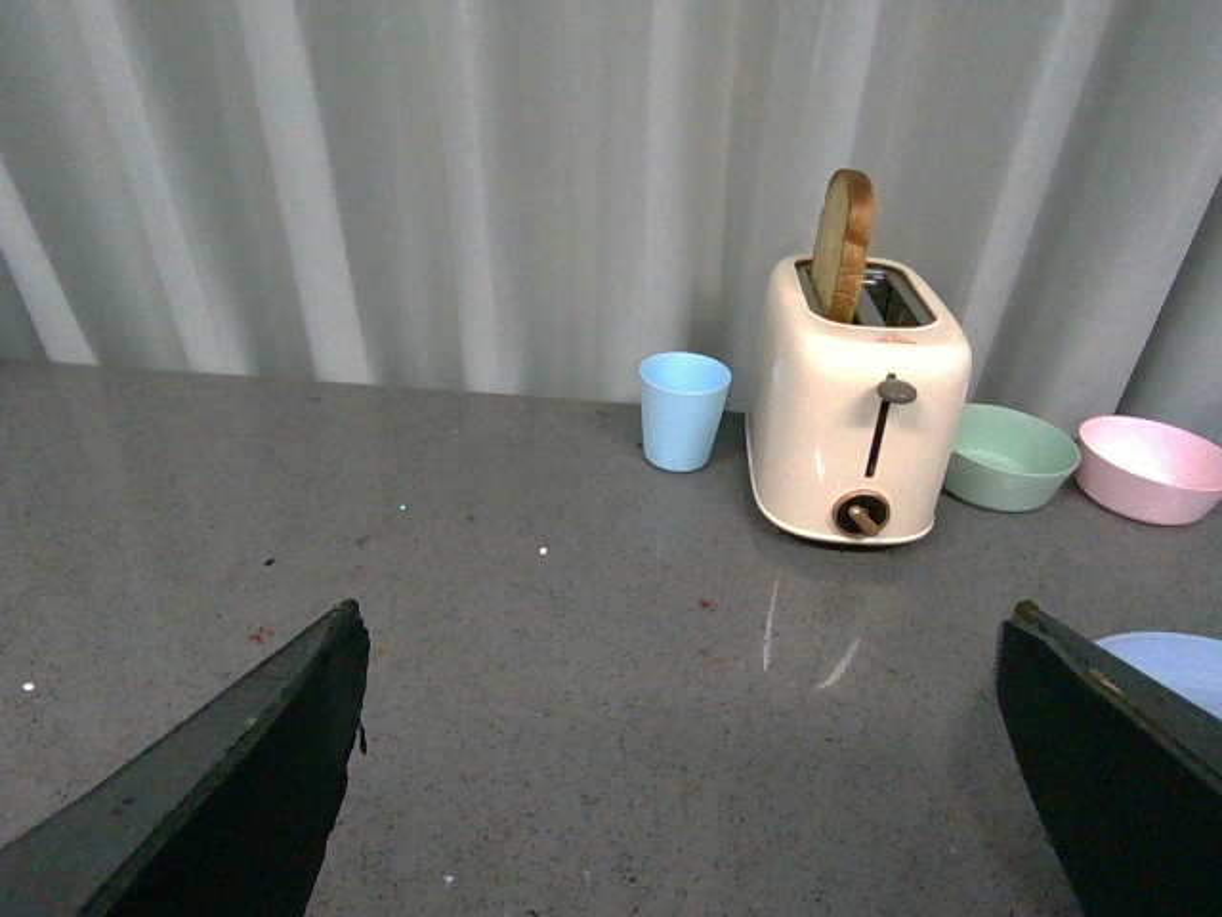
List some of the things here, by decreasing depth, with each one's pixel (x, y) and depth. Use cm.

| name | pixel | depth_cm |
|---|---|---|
| green bowl | [1009, 459] | 69.9 |
| pink bowl | [1154, 472] | 68.0 |
| light blue cup | [684, 394] | 61.0 |
| bread slice | [846, 220] | 53.7 |
| cream toaster | [850, 426] | 50.7 |
| light blue plate | [1190, 665] | 44.3 |

